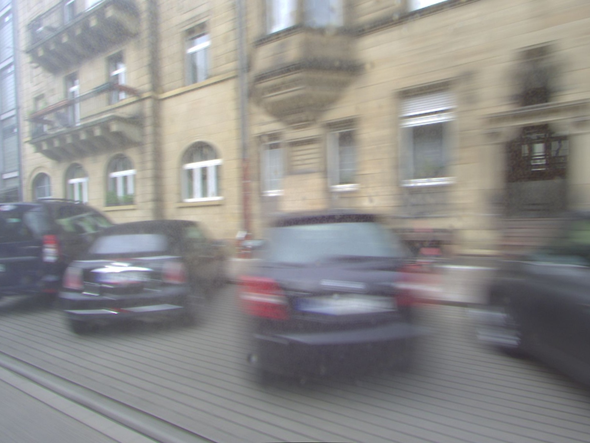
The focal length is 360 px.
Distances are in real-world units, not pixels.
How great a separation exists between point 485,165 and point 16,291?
867 cm

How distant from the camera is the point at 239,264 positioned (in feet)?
32.2

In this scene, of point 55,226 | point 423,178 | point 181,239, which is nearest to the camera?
point 181,239

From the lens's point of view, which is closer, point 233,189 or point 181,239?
point 181,239

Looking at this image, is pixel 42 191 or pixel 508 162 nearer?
pixel 508 162

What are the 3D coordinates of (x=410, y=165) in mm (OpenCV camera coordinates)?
(2876, -1318, 8907)

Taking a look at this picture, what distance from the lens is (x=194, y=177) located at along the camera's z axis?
520 inches

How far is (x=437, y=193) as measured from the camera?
785 cm

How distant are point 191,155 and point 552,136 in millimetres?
10999

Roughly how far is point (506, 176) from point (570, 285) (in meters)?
7.90

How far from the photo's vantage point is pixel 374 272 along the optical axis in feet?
8.93

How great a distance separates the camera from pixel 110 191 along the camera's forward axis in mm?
14432

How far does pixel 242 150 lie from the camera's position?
10.9 m

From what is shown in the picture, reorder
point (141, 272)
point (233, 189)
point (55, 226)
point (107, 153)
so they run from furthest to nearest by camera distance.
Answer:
point (107, 153) → point (233, 189) → point (55, 226) → point (141, 272)

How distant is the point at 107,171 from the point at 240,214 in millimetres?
6961

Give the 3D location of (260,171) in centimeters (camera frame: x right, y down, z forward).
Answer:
(-101, -141, 1082)

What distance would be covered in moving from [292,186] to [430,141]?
3.71m

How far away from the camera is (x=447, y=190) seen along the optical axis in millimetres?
7745

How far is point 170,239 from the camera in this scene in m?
4.92

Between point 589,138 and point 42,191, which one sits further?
point 42,191

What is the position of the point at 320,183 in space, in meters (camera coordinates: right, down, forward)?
(0.68, -0.95, 9.49)

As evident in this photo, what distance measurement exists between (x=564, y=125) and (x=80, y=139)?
1541cm

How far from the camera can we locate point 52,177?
16.9m
